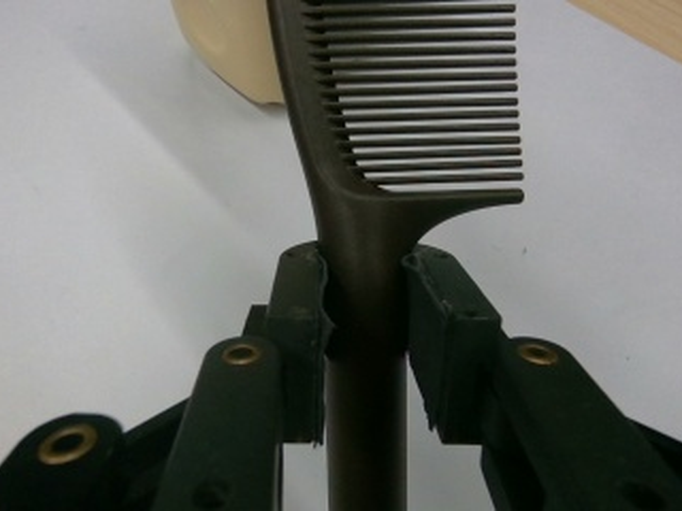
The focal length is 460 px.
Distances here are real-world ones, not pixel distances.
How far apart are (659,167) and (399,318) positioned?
0.661 feet

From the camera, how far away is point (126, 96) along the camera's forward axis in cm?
23.6

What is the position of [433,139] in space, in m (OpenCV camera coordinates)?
(0.018, -0.022, 0.089)

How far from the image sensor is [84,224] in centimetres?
20.2

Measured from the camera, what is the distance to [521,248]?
0.204 m

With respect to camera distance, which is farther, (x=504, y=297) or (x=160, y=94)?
(x=160, y=94)

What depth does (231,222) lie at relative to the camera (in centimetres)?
20.5

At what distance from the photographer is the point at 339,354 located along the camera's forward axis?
0.305 ft

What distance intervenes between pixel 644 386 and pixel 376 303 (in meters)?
0.145

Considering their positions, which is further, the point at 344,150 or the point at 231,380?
the point at 344,150

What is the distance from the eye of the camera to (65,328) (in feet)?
0.594

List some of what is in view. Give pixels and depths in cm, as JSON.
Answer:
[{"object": "cup", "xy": [231, 50], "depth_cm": 20.7}]

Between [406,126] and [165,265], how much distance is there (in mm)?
140

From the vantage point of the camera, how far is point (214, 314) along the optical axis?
0.186m

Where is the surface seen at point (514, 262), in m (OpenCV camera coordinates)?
(0.074, 0.003, 0.200)

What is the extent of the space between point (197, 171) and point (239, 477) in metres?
0.190

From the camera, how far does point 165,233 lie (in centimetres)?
20.2

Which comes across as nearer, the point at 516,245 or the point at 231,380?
the point at 231,380
